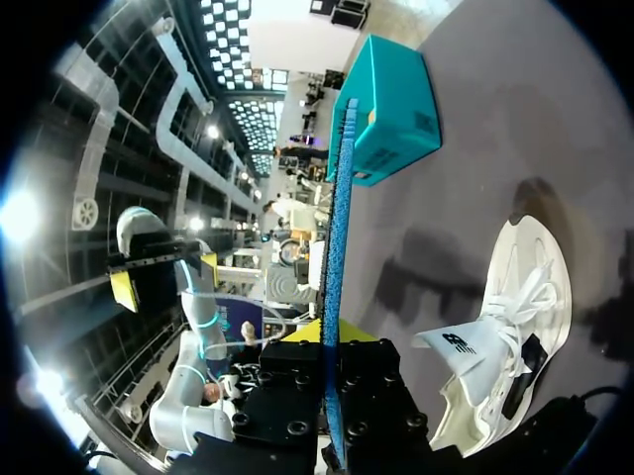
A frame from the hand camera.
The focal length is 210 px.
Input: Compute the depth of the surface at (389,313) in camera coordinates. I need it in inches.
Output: 19.1 inches.
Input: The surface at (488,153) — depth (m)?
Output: 0.216 metres.
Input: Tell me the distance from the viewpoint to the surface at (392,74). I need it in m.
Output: 0.294 metres.
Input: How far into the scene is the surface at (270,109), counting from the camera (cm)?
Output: 604.8 centimetres.
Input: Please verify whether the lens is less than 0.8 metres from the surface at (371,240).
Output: Yes.
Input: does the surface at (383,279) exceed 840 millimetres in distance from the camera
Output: No.
